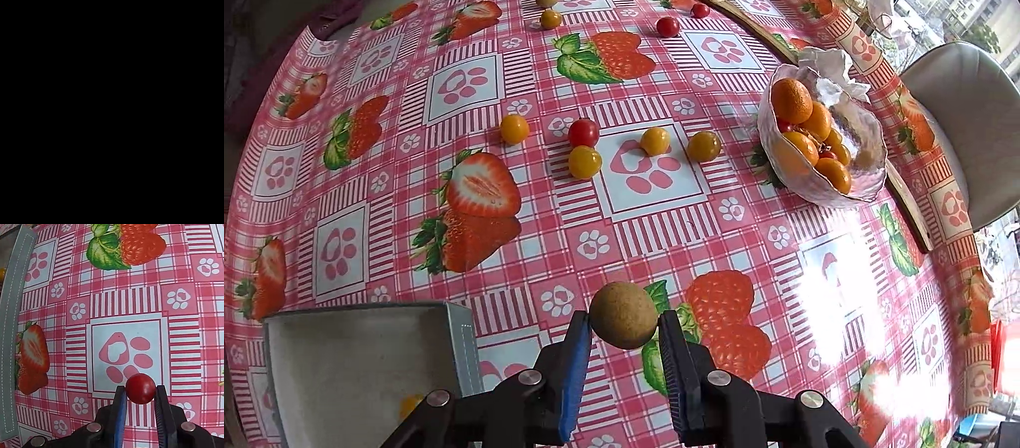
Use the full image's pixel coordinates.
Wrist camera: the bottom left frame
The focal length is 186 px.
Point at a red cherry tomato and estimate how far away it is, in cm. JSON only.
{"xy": [140, 389], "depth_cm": 11.3}
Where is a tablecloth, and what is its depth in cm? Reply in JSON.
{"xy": [204, 335], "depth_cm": 14.4}
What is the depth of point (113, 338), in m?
0.165
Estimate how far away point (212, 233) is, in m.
0.145
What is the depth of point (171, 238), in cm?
15.5
